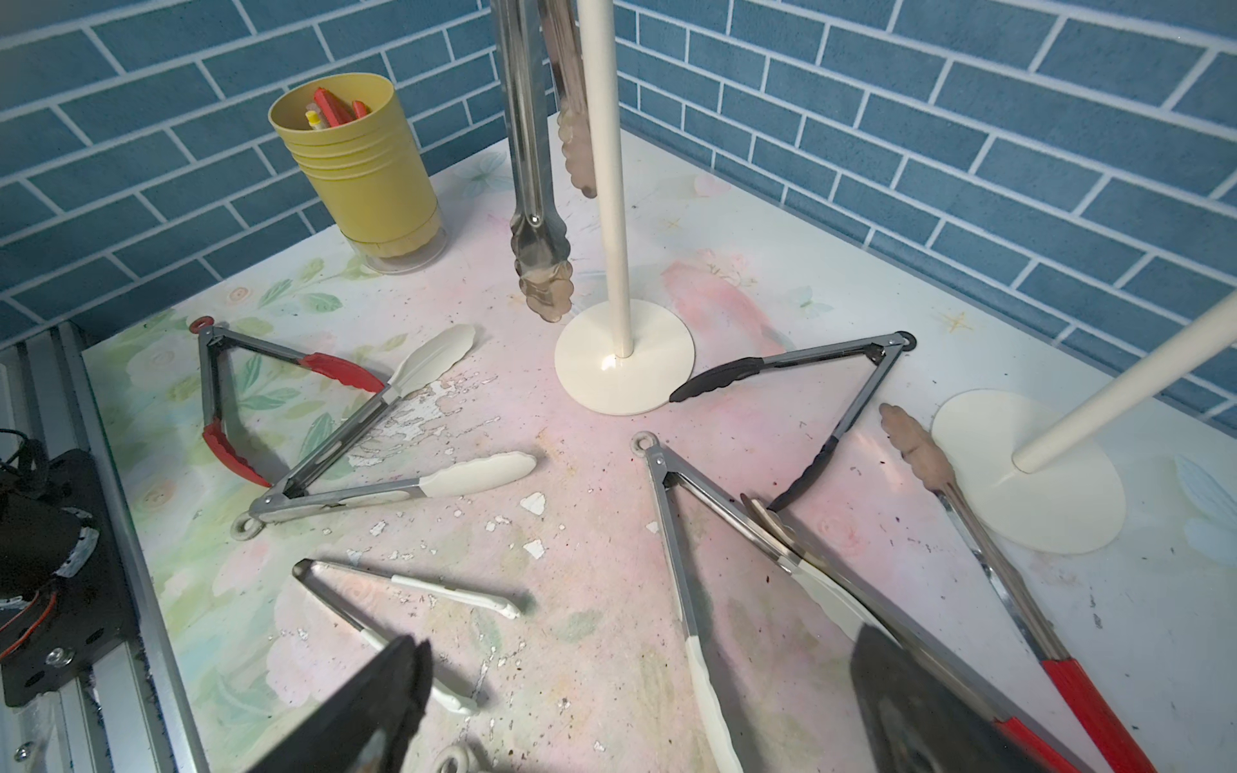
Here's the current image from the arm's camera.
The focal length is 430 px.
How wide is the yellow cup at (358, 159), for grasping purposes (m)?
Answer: ~0.110 m.
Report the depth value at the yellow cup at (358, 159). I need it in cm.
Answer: ~41.8 cm.
